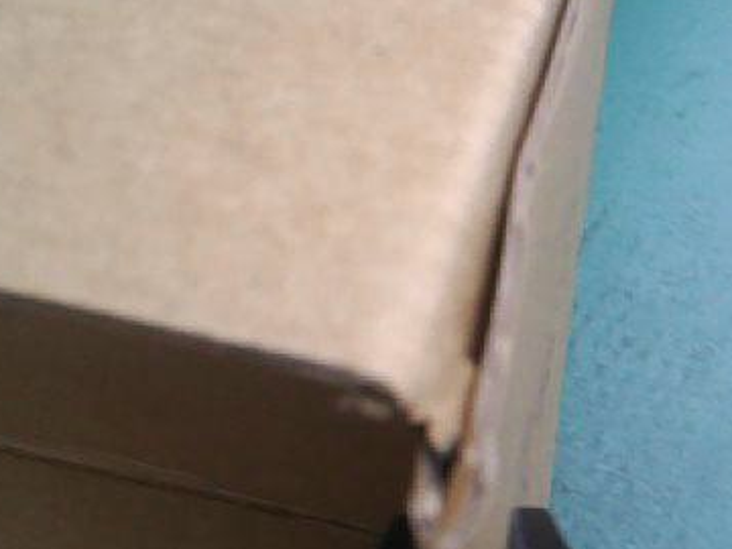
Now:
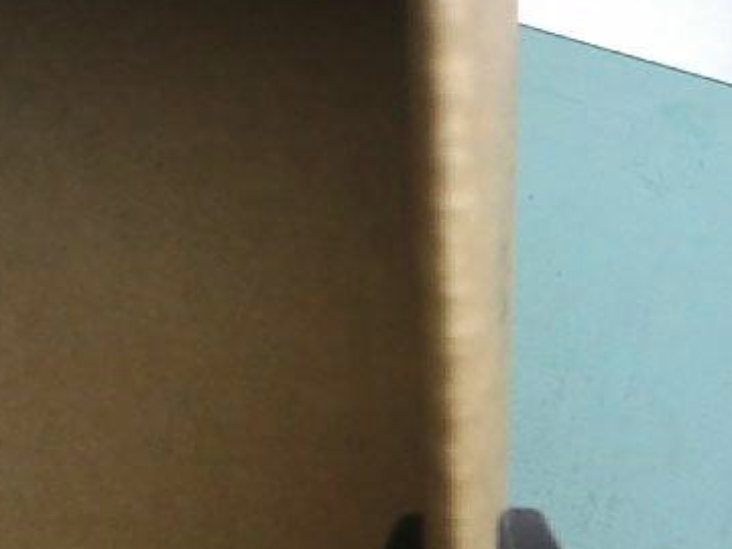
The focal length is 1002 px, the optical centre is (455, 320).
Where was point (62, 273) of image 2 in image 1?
out of view
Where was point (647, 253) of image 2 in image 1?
out of view
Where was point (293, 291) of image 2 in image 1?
out of view
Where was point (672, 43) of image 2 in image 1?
out of view
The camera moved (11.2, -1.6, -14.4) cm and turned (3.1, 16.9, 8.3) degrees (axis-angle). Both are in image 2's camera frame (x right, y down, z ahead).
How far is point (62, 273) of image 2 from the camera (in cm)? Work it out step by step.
In image 1: out of view, so can't triangulate
Depth by eye ≈ 17.4 cm
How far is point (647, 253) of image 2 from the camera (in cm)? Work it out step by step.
In image 1: out of view, so can't triangulate
Depth by eye ≈ 60.8 cm
